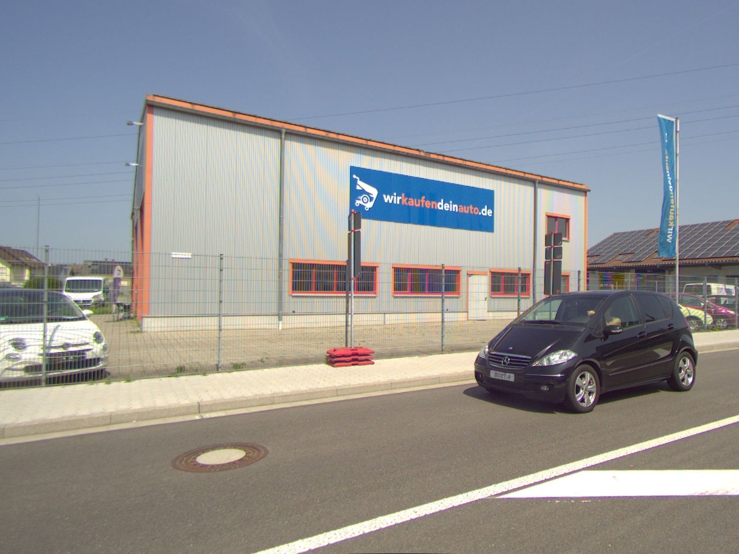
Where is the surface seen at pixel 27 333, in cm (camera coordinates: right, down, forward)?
(-526, 84, 743)

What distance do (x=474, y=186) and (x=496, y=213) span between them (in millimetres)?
1902

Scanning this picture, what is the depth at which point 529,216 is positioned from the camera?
24.0 meters

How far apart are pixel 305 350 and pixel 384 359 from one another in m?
2.48

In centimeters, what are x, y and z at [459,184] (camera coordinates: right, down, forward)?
(434, -427, 2164)

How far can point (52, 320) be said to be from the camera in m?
7.93

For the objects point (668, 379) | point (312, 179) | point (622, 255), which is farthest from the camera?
point (622, 255)

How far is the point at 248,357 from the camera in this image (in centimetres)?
976

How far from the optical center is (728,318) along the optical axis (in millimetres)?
17947

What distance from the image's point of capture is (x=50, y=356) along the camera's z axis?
7.41 metres

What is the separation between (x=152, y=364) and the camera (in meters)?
9.30

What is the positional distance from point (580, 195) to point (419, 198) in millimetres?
11570

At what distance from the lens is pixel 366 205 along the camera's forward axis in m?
19.3

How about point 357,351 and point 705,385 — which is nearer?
point 705,385

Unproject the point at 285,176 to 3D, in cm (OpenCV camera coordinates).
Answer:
(-321, -372, 1774)

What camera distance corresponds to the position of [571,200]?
1005 inches

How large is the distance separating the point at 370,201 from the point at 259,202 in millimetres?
4664

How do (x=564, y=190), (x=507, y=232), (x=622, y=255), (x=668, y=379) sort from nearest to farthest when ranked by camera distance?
1. (x=668, y=379)
2. (x=507, y=232)
3. (x=564, y=190)
4. (x=622, y=255)

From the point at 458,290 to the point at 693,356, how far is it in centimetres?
1441

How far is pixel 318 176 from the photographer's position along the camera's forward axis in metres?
18.3

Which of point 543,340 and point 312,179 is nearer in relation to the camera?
point 543,340

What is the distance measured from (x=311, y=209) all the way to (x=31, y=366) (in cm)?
1195

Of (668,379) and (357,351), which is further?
(357,351)
